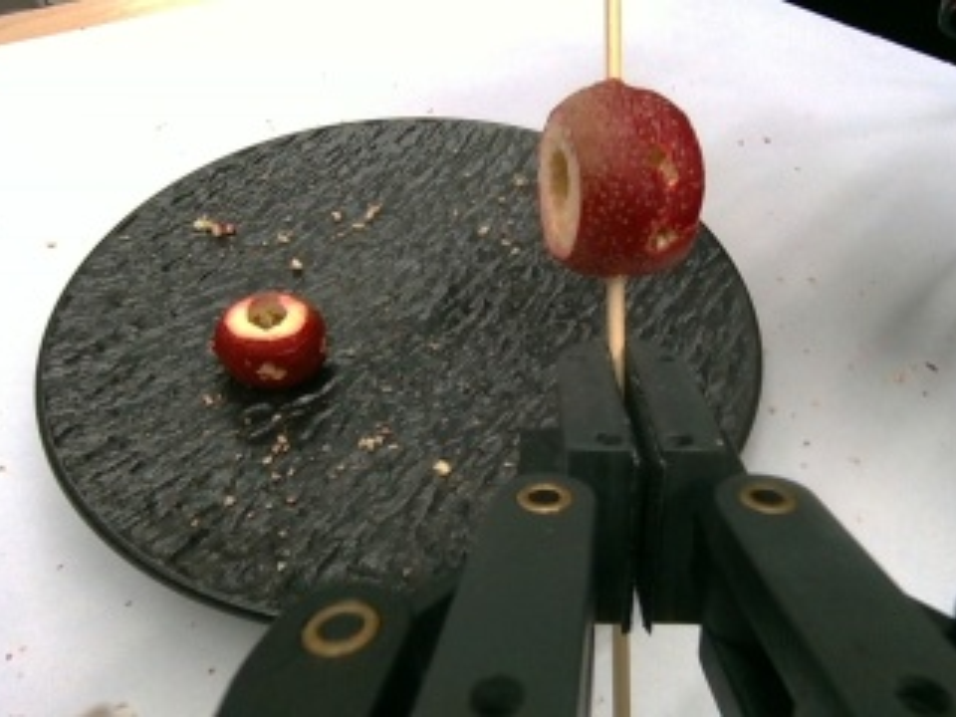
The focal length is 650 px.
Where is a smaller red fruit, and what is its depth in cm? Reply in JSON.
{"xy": [270, 327], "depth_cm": 18.8}
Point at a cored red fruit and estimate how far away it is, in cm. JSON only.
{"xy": [619, 147], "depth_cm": 7.9}
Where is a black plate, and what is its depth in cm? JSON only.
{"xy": [264, 494], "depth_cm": 16.0}
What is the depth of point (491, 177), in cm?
25.9
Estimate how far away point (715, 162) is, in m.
0.31
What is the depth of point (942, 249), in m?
0.28
